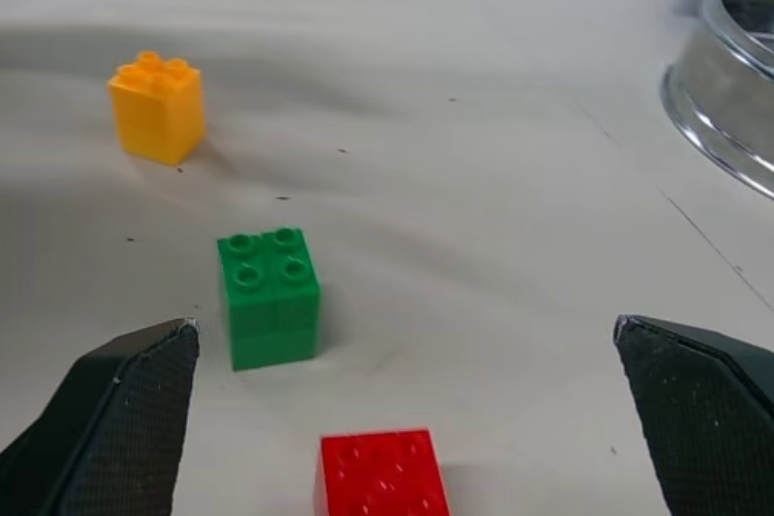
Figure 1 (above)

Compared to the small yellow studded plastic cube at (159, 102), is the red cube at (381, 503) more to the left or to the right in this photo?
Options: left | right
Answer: right
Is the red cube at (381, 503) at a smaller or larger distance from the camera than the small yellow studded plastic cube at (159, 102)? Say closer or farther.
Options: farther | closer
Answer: closer
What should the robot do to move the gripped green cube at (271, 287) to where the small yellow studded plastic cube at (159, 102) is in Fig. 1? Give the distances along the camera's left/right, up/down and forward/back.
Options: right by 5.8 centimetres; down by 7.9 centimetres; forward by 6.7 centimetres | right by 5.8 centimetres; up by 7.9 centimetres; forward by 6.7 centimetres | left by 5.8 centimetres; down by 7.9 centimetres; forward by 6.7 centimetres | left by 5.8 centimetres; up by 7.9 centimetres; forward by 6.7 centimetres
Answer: left by 5.8 centimetres; up by 7.9 centimetres; forward by 6.7 centimetres
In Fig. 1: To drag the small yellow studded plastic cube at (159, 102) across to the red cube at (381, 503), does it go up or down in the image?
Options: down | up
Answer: down
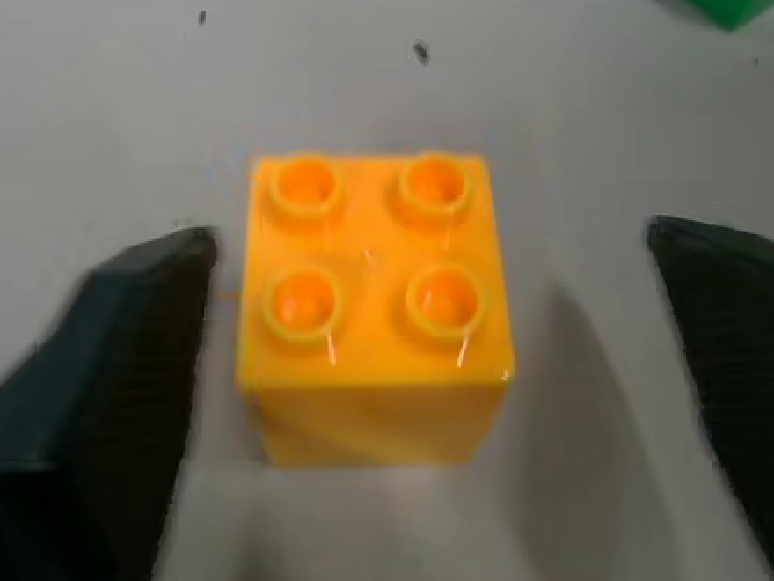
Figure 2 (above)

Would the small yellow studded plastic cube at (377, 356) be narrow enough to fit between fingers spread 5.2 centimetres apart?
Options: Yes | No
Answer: Yes
